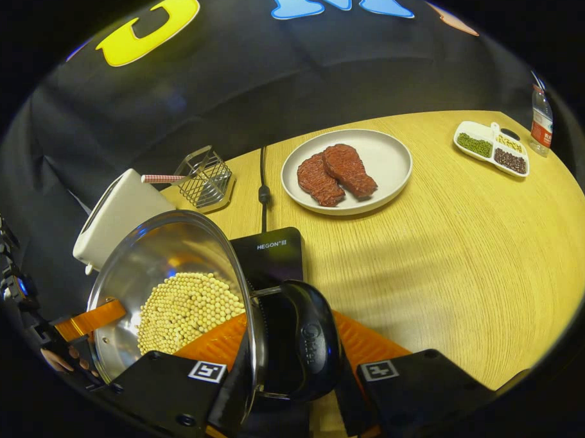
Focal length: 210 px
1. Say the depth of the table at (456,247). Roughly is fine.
Roughly 7 inches
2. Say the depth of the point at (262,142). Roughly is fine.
Roughly 20 inches
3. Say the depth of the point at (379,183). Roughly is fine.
Roughly 11 inches
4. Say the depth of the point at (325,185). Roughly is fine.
Roughly 12 inches
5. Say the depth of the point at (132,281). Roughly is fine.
Roughly 8 inches
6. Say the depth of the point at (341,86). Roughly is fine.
Roughly 15 inches
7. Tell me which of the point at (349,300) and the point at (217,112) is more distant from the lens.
The point at (217,112)
